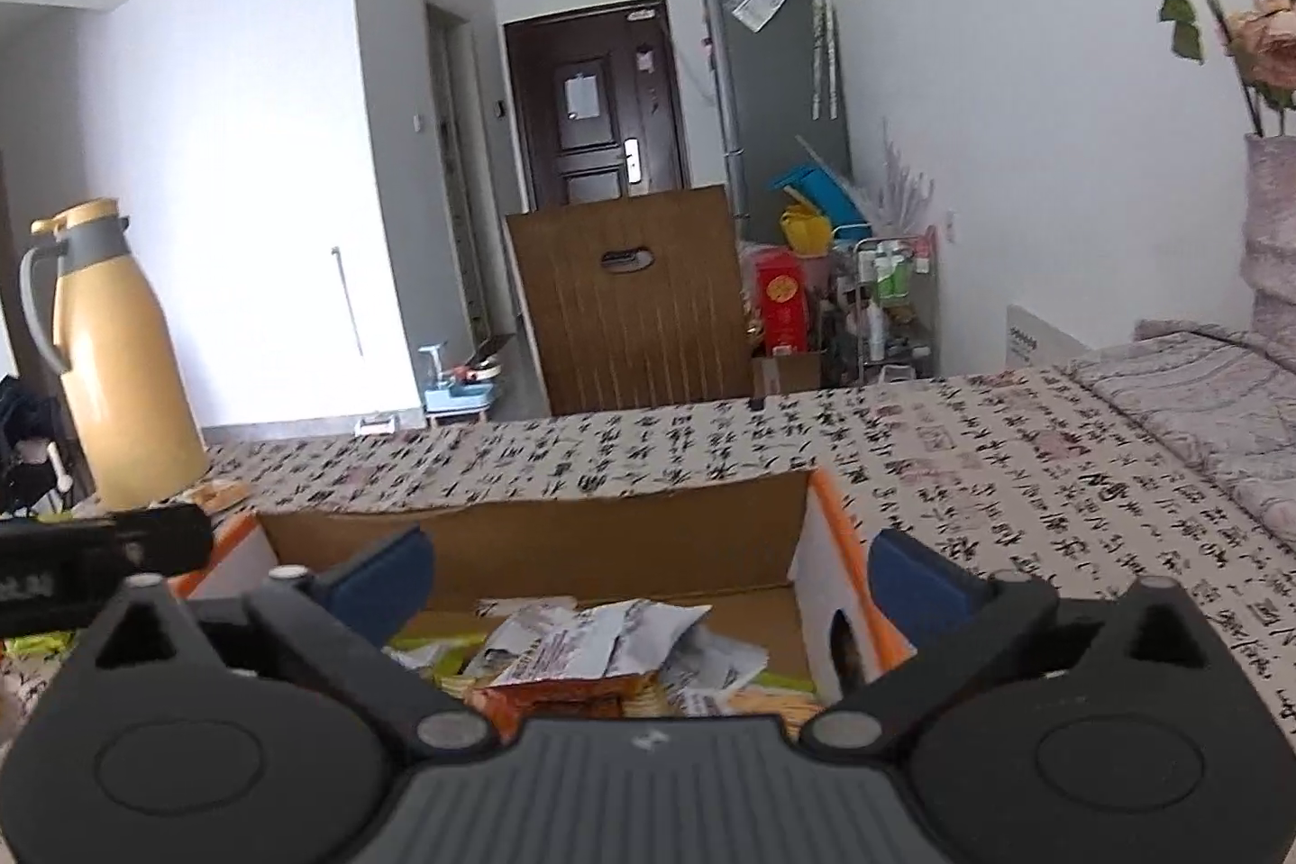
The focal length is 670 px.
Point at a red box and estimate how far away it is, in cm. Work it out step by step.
Location: (778, 268)
Opposite edges: (776, 251), (788, 354)
Size in the image = √((788 − 776)² + (354 − 251)²) = 104 px
Physical size ≈ 30.1 cm
Depth = focal length × physical size / size in the image = 670 × 30.1 / 104 = 193.9 cm
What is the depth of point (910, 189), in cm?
202.7
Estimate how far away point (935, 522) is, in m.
0.380
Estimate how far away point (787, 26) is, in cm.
264.0
